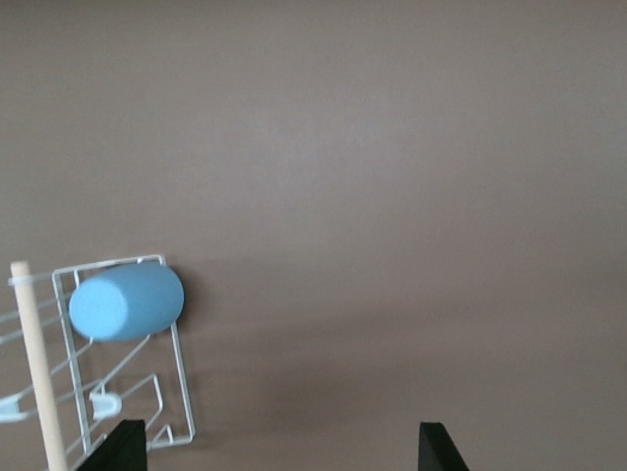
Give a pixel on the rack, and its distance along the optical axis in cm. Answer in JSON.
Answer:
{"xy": [178, 381], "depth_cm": 55.1}

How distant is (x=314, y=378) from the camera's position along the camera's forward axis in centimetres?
55.1

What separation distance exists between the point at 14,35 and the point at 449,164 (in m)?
0.521

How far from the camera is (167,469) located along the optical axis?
55.6cm

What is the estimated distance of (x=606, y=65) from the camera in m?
0.535

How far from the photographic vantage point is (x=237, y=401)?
0.552 m

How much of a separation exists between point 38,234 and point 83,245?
0.177 ft

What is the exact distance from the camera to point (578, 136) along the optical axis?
53.8 centimetres

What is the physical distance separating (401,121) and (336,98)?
80 mm

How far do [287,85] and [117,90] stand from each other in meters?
0.196

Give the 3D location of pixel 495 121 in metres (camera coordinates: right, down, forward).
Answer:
(0.210, -0.131, 0.538)

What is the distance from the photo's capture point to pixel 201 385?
55.2 cm

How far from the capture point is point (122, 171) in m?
0.542

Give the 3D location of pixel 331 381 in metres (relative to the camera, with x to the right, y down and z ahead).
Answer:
(0.021, 0.177, 0.551)

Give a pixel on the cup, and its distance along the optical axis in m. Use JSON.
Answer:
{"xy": [125, 303], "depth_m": 0.396}

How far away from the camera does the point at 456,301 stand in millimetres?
546
